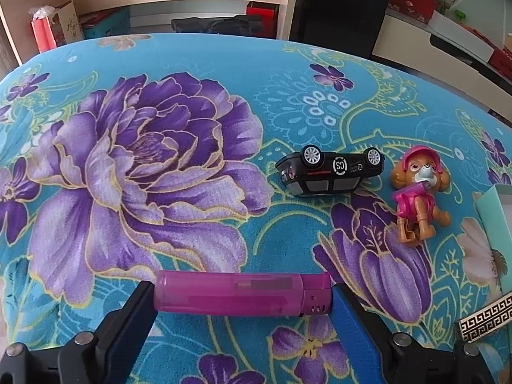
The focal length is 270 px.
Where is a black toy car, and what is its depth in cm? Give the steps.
Location: (331, 170)
Edges: (328, 151), (332, 194)
Size in the image = √((332 - 328)² + (194 - 151)²) = 43 px
True size ≈ 2.5 cm
Distance = focal length × true size / size in the image = 270 × 2.5 / 43 = 15.7 cm
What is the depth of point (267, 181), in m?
0.170
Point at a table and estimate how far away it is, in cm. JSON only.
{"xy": [150, 90], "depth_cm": 21.3}
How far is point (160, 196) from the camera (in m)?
0.162
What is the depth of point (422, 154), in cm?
15.8
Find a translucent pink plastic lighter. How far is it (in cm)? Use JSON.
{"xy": [236, 293], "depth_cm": 10.6}
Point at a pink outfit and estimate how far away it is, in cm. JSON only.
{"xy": [409, 203], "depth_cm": 14.2}
